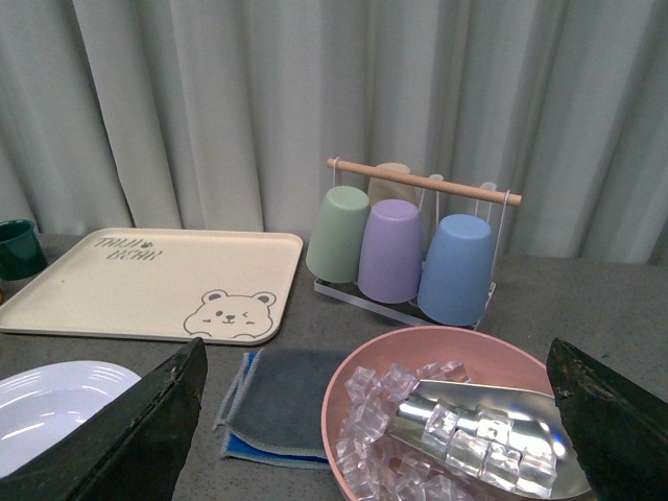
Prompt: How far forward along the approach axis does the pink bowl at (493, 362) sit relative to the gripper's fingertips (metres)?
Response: ~0.199 metres

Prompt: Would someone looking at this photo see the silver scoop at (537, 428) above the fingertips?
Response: no

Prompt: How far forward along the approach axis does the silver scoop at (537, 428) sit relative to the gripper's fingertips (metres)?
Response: ~0.117 metres

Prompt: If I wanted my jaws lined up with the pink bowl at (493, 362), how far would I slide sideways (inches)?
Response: right 5.3 inches

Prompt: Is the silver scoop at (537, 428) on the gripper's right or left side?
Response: right

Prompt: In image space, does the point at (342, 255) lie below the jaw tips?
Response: no

